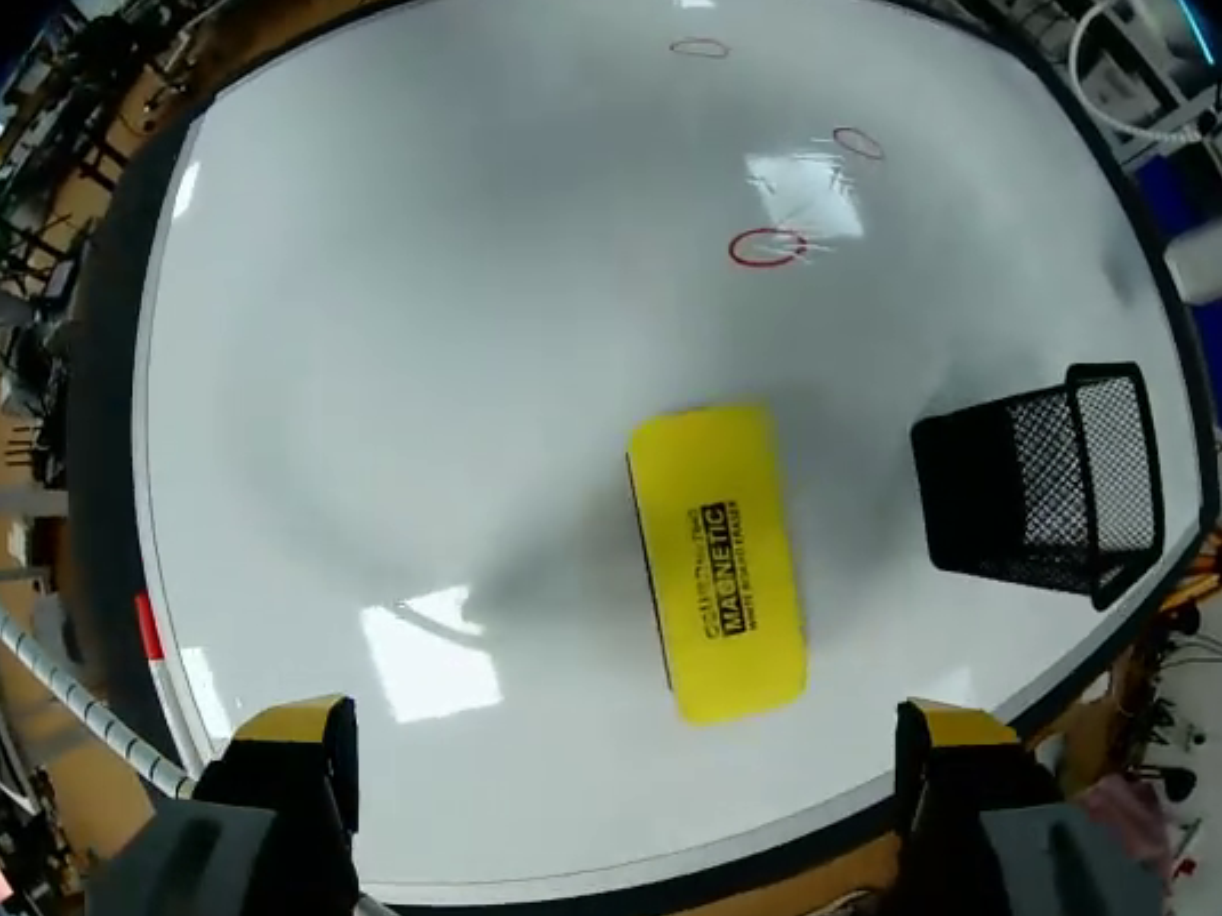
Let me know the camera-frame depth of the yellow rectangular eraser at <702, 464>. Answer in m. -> ~0.161 meters
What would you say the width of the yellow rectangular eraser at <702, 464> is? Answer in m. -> ~0.050 meters
